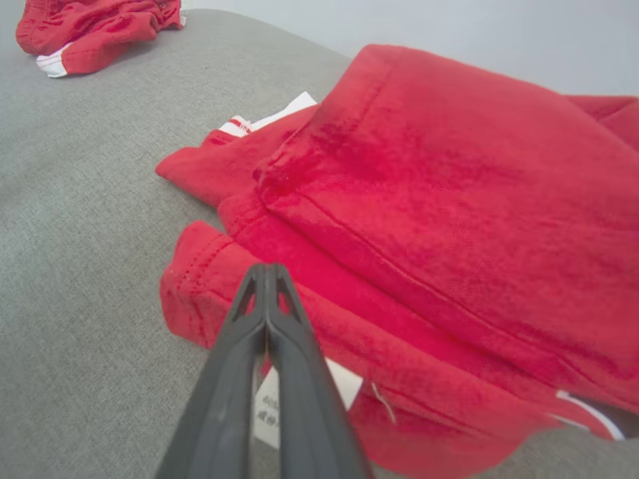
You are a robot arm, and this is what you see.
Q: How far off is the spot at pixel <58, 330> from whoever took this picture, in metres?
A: about 0.141 metres
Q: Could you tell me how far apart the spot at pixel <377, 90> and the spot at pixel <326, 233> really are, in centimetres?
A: about 6.7 centimetres
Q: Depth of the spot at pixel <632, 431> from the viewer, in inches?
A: about 4.1 inches
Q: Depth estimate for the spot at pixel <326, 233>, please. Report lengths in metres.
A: about 0.138 metres
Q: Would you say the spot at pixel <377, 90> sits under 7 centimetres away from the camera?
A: no
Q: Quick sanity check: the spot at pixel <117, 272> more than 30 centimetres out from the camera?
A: no
